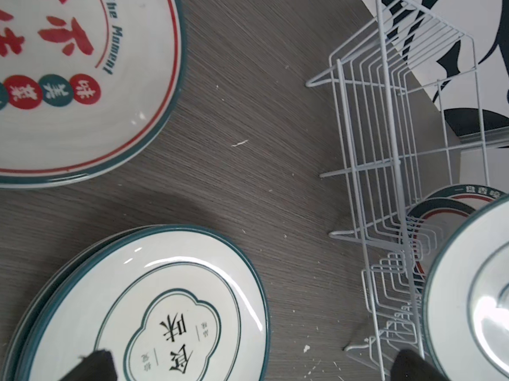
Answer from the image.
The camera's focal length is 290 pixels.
Q: Which half of the picture would contain the part of the round white plate at (x=4, y=70), left or right, after a flip that keeps the top and bottom edges where they are?
[a] left
[b] right
A: b
Q: Moving the lettered plate at (x=165, y=302) which way, left or right, would make it more off-centre in the picture?
[a] right
[b] left
A: b
Q: Would a gripper nudging the round white plate at (x=4, y=70) straight to the image's vertical midline push it left or right?
[a] left
[b] right
A: b
